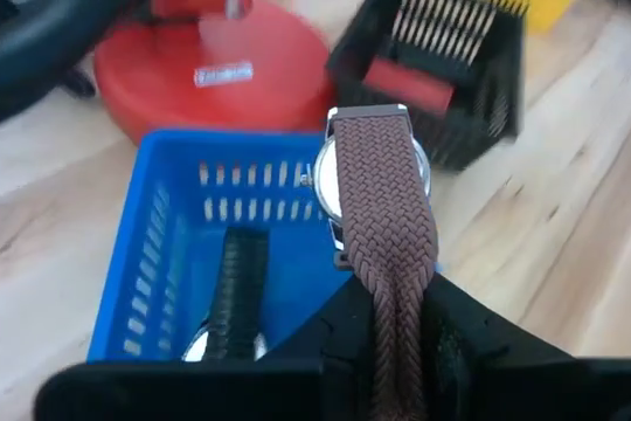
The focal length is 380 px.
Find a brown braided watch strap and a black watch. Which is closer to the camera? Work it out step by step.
Brown braided watch strap: at (380, 199), depth ~ 9.5 cm
Black watch: at (234, 287), depth ~ 15.3 cm
Depths: 9.5 < 15.3
Answer: brown braided watch strap
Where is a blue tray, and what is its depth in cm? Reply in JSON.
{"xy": [158, 234], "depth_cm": 15.3}
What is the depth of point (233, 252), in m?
0.16
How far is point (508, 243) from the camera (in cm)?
23.3
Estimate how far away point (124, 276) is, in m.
0.12
